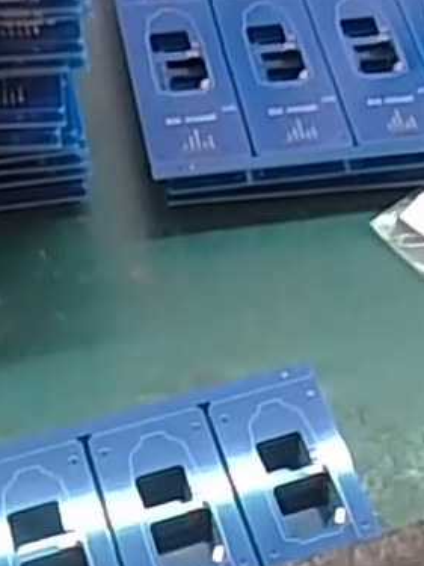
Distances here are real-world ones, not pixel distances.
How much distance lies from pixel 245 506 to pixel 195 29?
0.209 meters

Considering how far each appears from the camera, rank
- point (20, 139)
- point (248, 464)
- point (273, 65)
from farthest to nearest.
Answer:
point (273, 65) → point (20, 139) → point (248, 464)

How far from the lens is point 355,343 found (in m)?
0.362

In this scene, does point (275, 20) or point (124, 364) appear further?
point (275, 20)

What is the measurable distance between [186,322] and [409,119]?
0.123 metres

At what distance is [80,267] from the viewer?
37.8 centimetres

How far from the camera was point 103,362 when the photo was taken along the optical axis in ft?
1.165

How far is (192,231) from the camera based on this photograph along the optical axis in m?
0.391

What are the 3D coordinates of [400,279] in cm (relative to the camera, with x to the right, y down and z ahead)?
(7.4, -0.1, 38.1)

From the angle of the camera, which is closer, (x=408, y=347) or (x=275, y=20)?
(x=408, y=347)

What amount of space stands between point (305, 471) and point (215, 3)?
215 millimetres

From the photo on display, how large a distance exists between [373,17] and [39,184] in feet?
0.534

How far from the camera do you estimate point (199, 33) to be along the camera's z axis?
0.417 m

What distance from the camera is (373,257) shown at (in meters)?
0.387

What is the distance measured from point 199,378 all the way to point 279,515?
0.222ft

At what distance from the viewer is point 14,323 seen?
1.186ft

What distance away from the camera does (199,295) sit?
0.374m

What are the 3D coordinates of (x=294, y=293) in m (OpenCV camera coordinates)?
(0.032, 0.004, 0.376)

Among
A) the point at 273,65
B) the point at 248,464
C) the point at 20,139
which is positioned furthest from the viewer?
the point at 273,65

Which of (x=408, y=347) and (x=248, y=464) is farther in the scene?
(x=408, y=347)

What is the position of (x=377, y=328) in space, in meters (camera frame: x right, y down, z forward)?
(0.063, 0.017, 0.367)

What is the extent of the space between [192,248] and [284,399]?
0.086 m

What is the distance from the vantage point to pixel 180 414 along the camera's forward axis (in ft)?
1.058
